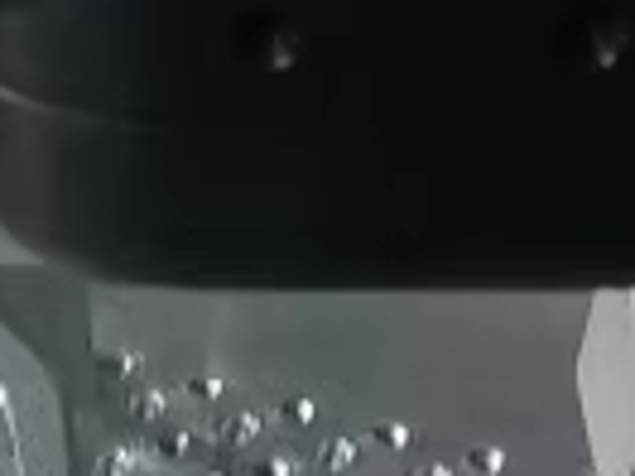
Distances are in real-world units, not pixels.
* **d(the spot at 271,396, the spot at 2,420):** 6 centimetres
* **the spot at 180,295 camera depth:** 33 centimetres
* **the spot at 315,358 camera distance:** 32 centimetres
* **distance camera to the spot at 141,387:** 30 centimetres
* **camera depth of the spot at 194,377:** 31 centimetres
